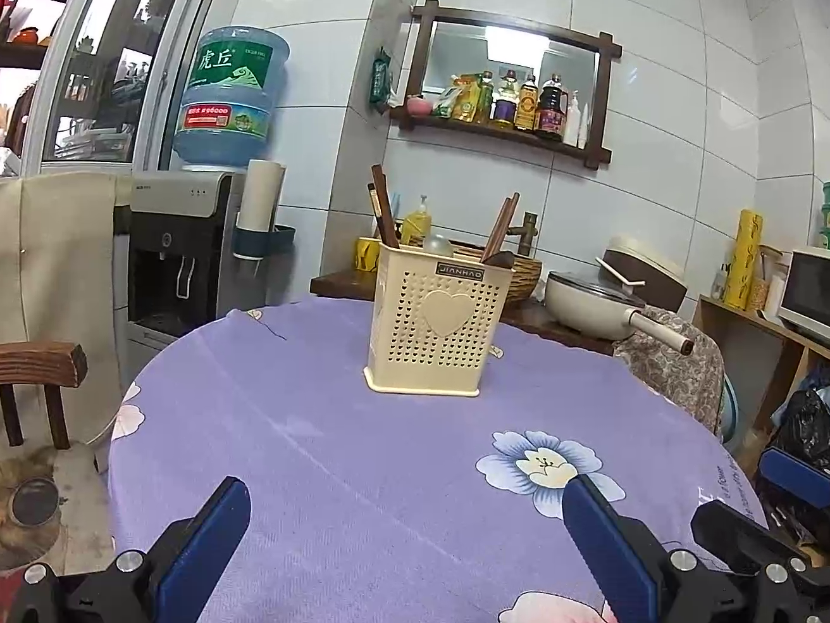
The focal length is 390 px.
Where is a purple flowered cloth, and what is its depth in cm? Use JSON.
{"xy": [405, 593], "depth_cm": 18.8}
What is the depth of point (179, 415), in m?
0.299
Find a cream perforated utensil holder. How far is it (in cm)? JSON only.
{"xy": [437, 307], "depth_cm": 39.8}
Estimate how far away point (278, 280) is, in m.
1.069
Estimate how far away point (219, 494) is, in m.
0.093
